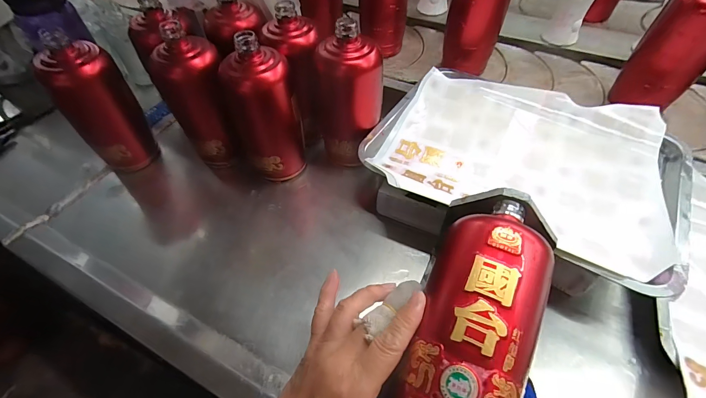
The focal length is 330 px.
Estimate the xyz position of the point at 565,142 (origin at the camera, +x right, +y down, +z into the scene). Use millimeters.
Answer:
(282, -74, 440)

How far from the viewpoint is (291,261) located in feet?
1.30

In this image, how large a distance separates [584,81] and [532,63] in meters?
0.09

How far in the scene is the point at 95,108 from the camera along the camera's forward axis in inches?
16.68

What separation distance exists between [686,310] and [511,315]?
265mm

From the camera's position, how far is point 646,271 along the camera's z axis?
31.1 centimetres

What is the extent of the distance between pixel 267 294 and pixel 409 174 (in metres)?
0.21

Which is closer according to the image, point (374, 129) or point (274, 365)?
point (274, 365)

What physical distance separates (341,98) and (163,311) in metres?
0.33

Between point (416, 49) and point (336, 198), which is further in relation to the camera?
point (416, 49)

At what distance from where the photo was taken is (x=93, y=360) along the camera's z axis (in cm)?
49.9

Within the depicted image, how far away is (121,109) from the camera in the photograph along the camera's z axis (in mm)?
444

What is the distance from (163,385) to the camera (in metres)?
0.48

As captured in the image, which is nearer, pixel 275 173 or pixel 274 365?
pixel 274 365

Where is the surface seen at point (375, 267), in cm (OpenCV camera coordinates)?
(2.7, 8.0, 39.3)

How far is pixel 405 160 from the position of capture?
1.399ft

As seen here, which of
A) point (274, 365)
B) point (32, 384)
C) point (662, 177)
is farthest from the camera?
point (32, 384)

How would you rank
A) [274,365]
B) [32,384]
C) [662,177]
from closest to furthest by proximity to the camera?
[274,365] → [662,177] → [32,384]

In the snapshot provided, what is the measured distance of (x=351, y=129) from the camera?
44.1 centimetres

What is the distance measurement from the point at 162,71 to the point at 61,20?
0.22 metres

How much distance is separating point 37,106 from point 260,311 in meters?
0.62

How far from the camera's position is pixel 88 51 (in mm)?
410

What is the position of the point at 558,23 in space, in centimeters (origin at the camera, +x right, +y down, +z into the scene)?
(36.3, -30.8, 58.6)
